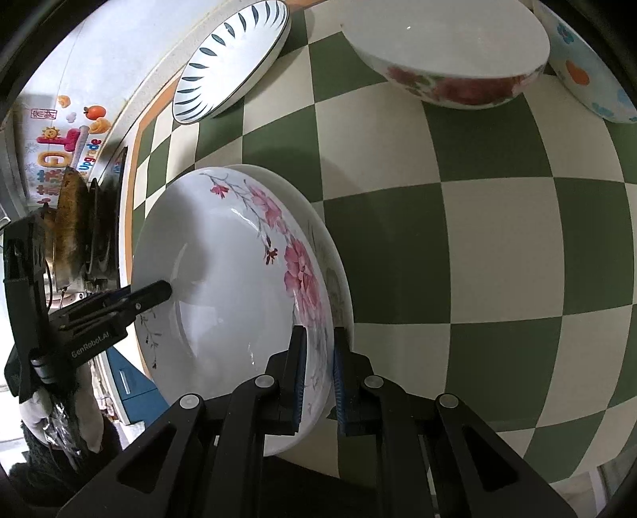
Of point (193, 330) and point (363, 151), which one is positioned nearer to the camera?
point (363, 151)

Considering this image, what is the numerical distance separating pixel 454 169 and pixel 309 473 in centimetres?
26.2

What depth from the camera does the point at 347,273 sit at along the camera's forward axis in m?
0.144

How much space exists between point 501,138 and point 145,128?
1.697ft

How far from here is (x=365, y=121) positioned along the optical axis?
130mm

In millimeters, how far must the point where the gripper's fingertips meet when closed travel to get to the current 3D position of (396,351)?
45

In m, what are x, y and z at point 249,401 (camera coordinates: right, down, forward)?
(-0.021, 0.039, 0.065)

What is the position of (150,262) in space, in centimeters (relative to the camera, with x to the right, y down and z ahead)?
(-14.7, -0.7, 18.0)

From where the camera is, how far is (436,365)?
120mm

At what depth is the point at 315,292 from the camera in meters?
0.106

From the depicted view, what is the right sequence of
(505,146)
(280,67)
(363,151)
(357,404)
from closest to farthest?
1. (357,404)
2. (505,146)
3. (363,151)
4. (280,67)

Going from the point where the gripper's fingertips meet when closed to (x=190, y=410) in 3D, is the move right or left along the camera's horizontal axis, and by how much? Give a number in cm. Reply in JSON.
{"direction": "left", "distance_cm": 4.0}

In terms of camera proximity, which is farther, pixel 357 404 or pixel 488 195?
pixel 488 195

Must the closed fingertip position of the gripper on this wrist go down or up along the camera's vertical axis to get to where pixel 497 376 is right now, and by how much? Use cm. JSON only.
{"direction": "down", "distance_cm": 2.2}

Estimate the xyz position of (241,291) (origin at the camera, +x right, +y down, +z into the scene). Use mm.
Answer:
(-54, 14, 167)

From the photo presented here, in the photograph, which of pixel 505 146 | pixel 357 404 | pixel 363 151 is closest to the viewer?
pixel 357 404

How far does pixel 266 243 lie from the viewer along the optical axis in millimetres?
146

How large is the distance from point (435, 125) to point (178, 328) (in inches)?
9.95

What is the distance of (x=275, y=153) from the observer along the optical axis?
16.5 cm

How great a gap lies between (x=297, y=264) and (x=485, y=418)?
144mm

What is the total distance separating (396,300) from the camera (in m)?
0.130

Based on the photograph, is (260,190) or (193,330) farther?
(193,330)

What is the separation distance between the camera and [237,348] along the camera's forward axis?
174mm

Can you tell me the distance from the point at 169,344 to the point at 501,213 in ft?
0.890

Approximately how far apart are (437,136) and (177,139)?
295mm

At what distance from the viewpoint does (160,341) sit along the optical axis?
0.630 feet

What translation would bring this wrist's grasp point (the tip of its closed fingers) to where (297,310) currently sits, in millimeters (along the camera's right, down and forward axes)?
(-13, -14, 11)
